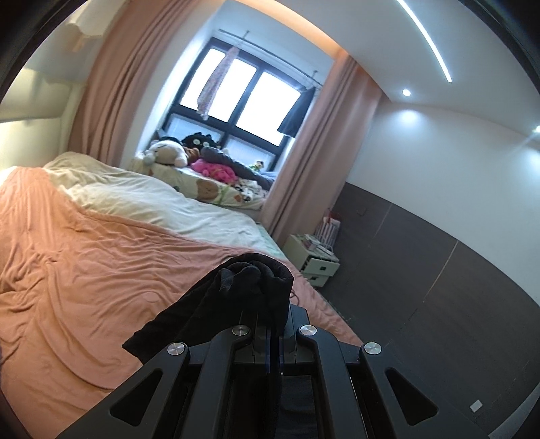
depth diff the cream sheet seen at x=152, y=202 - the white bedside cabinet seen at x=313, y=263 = -0.81 m.
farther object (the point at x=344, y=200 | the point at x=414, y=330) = The point at x=344, y=200.
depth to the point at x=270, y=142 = 2.45 m.
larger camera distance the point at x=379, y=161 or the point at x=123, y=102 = The point at x=379, y=161.
